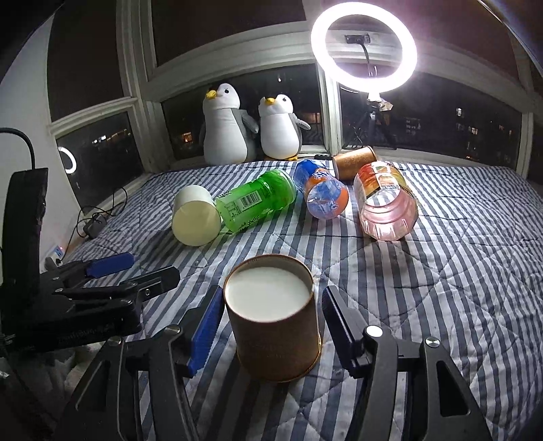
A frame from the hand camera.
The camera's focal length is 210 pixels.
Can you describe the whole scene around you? A brown cylindrical object with a pale top stands on a striped, quilted cover between black gripper fingers, with another black robot arm at the left. Behind it, several cups and bottles lie on their sides, including a green one. Two plush penguins sit by dark windows at the back, near a glowing ring light.
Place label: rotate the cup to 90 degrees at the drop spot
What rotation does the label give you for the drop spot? 90 degrees
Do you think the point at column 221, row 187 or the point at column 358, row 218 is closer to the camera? That's the point at column 358, row 218.
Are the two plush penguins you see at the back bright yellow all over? No, they're grey and white.
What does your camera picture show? It shows a black gripper around a brown cylindrical object on a striped cover, with cups, bottles and two plush penguins behind it.
